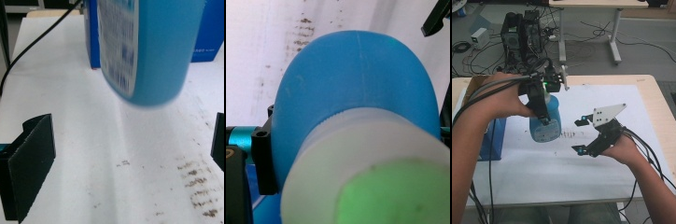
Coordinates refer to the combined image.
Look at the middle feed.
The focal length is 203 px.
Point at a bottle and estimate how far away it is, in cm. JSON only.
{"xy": [353, 79], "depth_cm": 8.9}
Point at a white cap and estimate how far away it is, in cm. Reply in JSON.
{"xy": [376, 172], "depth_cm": 5.6}
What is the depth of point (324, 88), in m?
0.09
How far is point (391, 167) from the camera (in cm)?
5.7
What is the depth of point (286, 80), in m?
0.10
